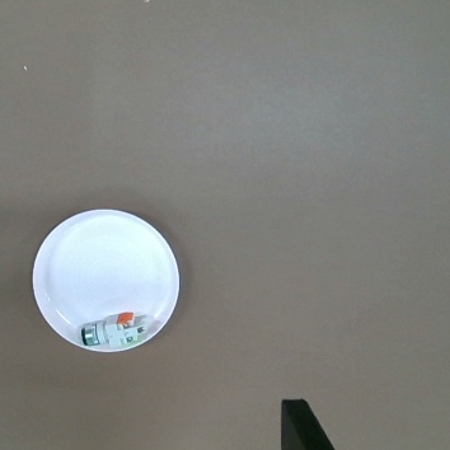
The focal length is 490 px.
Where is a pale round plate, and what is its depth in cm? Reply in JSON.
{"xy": [103, 266], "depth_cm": 62.9}
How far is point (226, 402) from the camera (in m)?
0.657
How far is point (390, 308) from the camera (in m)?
0.632
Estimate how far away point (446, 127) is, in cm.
59.6
